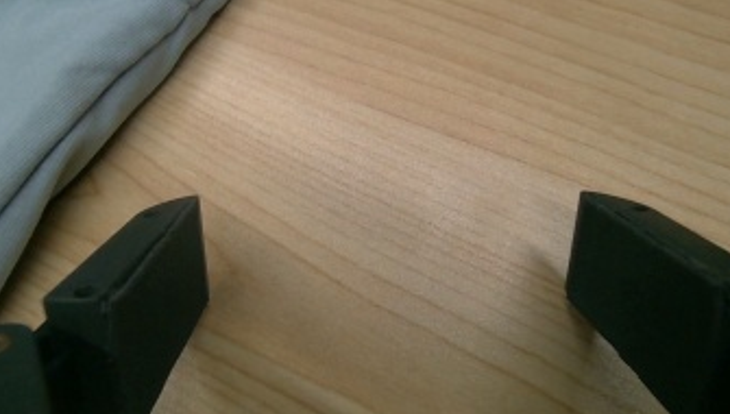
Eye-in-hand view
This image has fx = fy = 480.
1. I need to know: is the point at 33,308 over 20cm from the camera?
no
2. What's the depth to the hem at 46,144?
Looks like 10.4cm.
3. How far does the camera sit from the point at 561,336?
Maybe 10.1cm.
